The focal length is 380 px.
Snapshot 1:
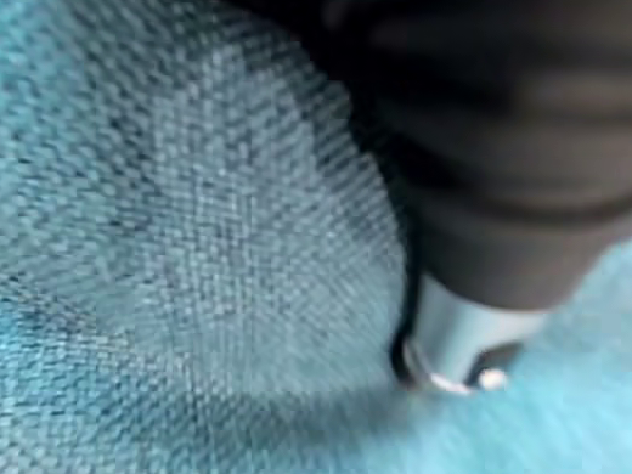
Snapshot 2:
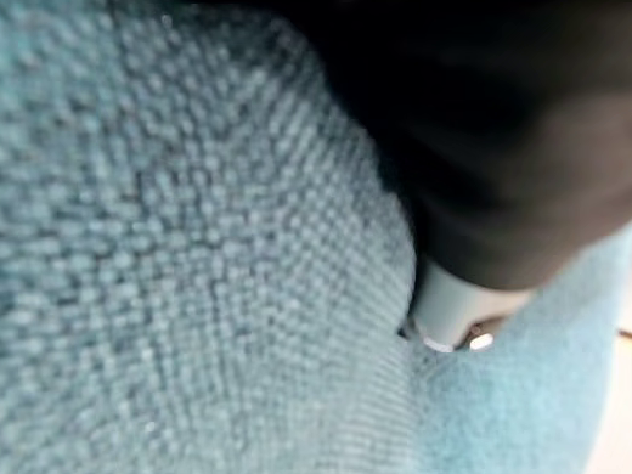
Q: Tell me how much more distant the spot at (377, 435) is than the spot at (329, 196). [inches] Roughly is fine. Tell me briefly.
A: By about 1 in.
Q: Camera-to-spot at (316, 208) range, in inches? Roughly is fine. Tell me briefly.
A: About 3 in.
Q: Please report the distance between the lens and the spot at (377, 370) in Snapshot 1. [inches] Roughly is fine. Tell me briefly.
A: Close to 3 in.
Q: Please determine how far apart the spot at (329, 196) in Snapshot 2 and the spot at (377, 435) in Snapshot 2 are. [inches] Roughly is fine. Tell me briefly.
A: Around 3 in.
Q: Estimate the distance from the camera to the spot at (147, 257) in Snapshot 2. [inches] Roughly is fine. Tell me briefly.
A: That's 2 in.
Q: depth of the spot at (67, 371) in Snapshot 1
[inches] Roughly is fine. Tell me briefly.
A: Roughly 3 in.
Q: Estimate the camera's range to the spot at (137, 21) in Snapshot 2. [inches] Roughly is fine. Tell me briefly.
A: Estimated at 2 in.
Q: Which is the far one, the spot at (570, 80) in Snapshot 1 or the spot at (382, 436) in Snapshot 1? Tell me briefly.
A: The spot at (382, 436) in Snapshot 1 is further.
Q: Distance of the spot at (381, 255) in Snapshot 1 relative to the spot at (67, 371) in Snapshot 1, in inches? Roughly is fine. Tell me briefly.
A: About 3 in, straight-line.
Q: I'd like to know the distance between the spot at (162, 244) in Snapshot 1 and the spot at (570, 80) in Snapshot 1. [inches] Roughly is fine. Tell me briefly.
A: Roughly 3 in in a straight line.
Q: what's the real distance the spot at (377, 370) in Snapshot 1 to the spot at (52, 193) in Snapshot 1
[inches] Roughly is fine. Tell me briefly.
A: The distance is about 3 in.
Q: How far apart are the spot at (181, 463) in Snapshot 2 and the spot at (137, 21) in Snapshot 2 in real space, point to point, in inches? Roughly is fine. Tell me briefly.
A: Best guess: 3 in.
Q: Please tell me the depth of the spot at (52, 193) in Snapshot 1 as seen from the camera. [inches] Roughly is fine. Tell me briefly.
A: Its depth is about 3 in.
